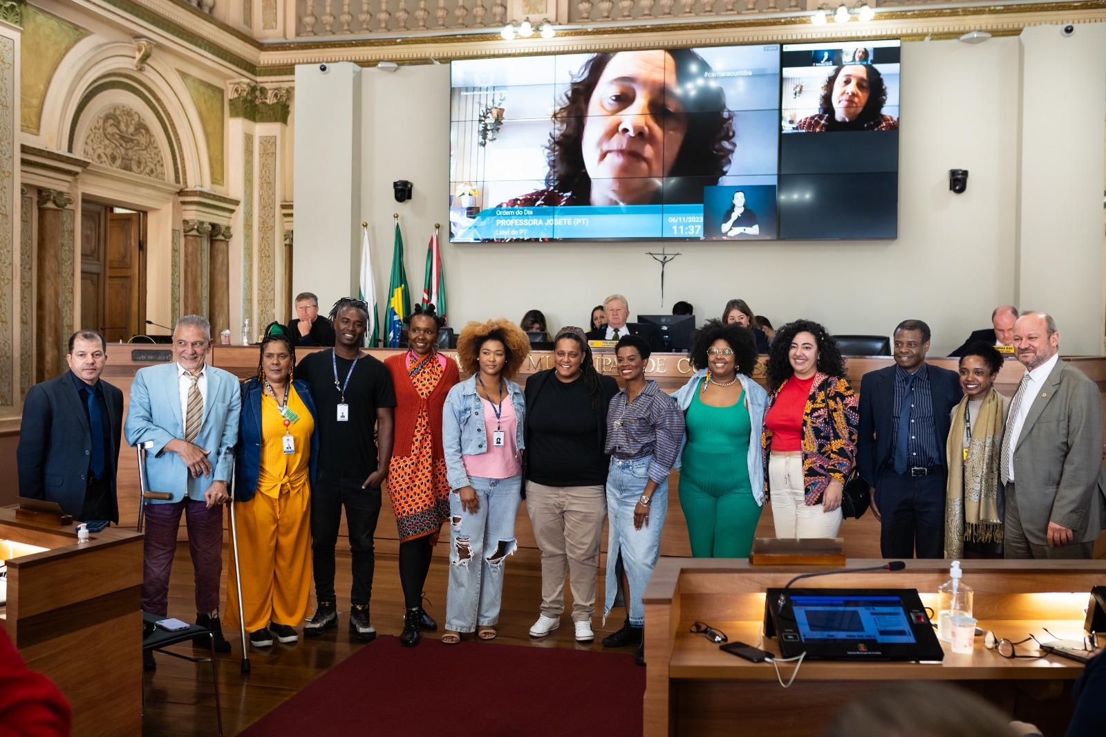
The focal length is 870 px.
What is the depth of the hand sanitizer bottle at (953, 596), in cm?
256.6
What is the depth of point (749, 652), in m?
2.367
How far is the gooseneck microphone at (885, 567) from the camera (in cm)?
259.2
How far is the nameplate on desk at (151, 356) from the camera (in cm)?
620.7
